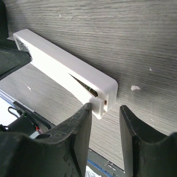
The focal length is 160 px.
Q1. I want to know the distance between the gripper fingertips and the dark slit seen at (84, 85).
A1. The fingertips are 2.8 cm from the dark slit seen at (84, 85).

